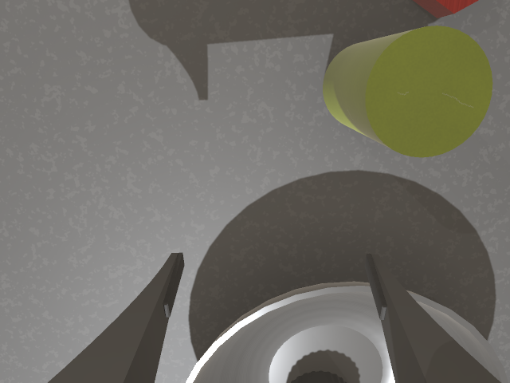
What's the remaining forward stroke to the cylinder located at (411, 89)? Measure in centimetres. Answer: Roughly 1.3 centimetres ahead of the tips.
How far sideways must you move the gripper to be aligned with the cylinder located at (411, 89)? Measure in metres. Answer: 0.044 metres right, more or less.
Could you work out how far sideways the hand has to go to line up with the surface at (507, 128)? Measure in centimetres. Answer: Approximately 12.2 centimetres right.
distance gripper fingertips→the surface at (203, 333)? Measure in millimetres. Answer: About 112 millimetres straight-line.
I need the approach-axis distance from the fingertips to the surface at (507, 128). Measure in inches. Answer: Roughly 3.4 inches ahead of the tips.
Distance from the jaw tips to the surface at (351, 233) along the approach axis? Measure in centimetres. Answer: Estimated 6.6 centimetres.
